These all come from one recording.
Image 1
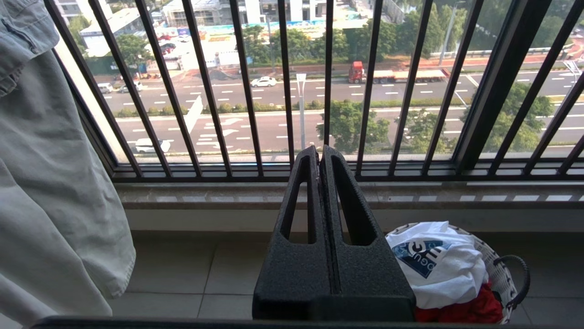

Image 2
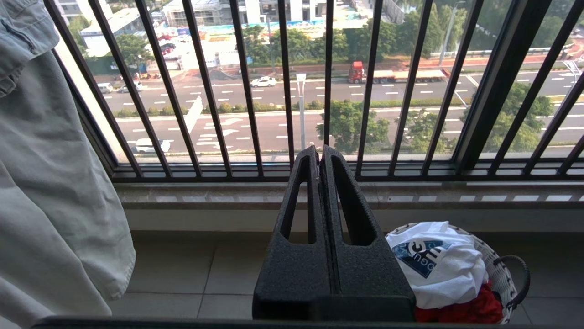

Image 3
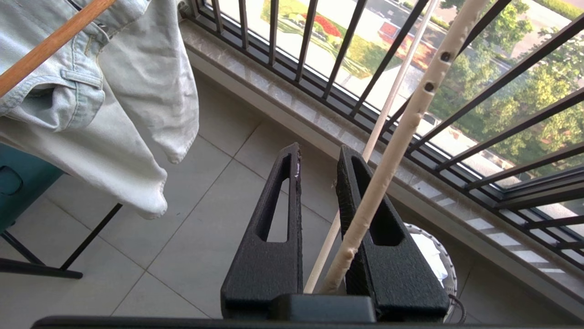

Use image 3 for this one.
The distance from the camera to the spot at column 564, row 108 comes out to sixty-six centimetres.
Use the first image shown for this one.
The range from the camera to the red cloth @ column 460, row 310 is seventy-five centimetres.
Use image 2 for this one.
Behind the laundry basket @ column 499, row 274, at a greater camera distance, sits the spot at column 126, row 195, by thirty-seven centimetres.
